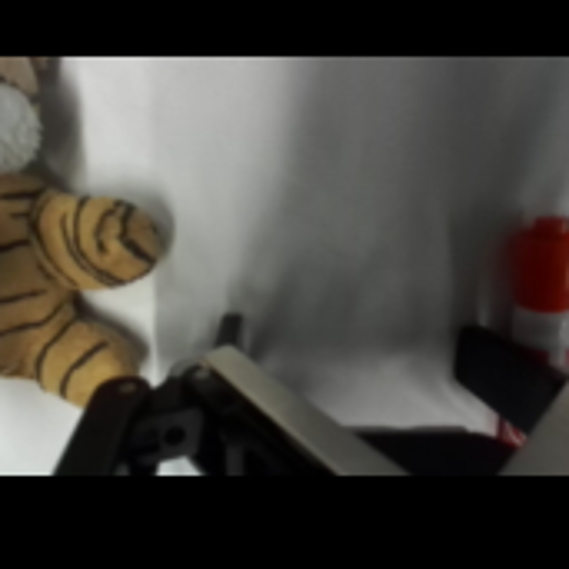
<question>Between the spot at (400, 407) and the white table at (347, 194), what's closest to the camera?</question>
<answer>The white table at (347, 194).</answer>
<question>The white table at (347, 194) from the spot at (400, 407), distance? In centimetres, please.</question>
<answer>8.6 cm.</answer>
<question>For this photo, is the spot at (397, 74) or the spot at (211, 367) closer to the camera?</question>
<answer>The spot at (211, 367).</answer>
<question>Camera-to-red pen at (544, 281) range? In centimetres, please.</question>
<answer>13.0 cm.</answer>
<question>Find the depth of the tiger toy at (4, 251). In centimetres, please.</question>
<answer>12.1 cm.</answer>
<question>What's the camera depth reading for the spot at (11, 277)? In centimetres, please.</question>
<answer>12.5 cm.</answer>
